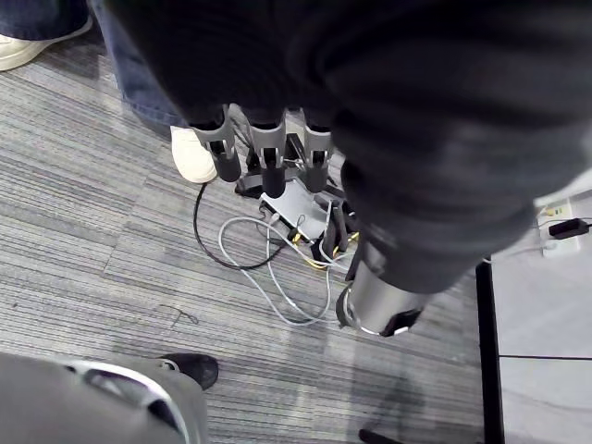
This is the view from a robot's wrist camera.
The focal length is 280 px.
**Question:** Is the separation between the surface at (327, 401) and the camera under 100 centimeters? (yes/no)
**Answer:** Yes.

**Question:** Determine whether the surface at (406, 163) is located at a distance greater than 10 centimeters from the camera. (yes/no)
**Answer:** No.

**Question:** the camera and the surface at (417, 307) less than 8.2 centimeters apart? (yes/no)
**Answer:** No.

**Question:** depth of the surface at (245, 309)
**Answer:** That's 58.4 centimeters.

